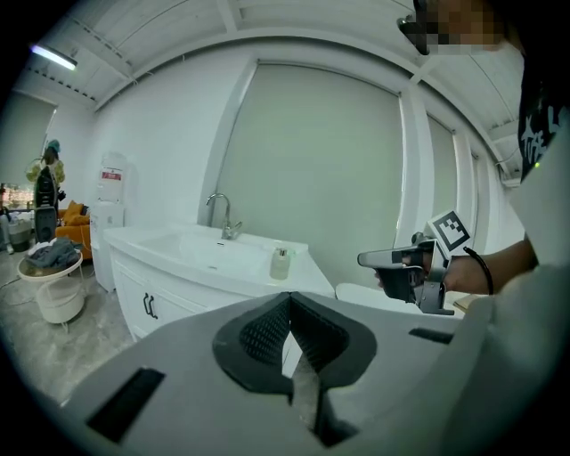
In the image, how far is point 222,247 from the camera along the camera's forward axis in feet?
2.409

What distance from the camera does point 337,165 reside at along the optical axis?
960 millimetres

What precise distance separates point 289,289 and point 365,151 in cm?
120.3

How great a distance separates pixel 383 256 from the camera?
19.0cm

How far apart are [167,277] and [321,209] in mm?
964

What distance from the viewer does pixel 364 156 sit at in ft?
3.123

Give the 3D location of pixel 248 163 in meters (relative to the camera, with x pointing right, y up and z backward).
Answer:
(-0.288, 0.495, -0.964)

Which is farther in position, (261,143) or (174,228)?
(261,143)

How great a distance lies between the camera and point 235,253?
74.0cm

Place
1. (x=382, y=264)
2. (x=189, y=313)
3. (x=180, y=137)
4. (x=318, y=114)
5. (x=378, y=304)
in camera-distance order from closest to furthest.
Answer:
(x=382, y=264)
(x=189, y=313)
(x=378, y=304)
(x=180, y=137)
(x=318, y=114)

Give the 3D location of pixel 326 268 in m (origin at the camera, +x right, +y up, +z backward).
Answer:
(0.317, -0.326, -1.011)

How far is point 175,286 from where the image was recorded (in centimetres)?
36.7

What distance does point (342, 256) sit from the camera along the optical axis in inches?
39.55

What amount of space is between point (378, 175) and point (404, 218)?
441 millimetres

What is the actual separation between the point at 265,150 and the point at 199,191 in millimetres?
577

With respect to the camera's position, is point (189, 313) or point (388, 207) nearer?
point (189, 313)

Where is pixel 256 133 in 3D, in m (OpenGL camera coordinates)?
(-0.243, 0.764, -0.946)

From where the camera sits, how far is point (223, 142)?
91.1cm

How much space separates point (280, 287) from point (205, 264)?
593 millimetres

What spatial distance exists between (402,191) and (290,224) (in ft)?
3.458

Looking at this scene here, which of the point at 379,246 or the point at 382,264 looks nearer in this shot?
the point at 382,264

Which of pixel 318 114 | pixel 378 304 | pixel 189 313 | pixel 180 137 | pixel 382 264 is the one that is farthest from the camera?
pixel 318 114

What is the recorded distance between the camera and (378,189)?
0.969 m
